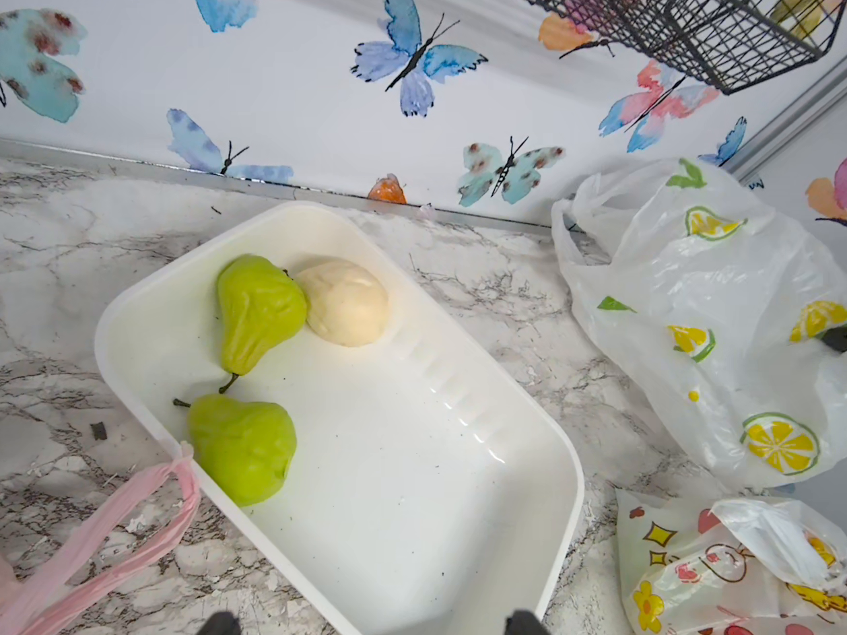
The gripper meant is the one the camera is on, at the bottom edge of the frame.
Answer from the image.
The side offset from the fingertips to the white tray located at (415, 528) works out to 4.3 centimeters right.
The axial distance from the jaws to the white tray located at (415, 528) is 22.6 centimeters.
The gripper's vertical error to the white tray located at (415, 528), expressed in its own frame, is 19.8 centimeters down.
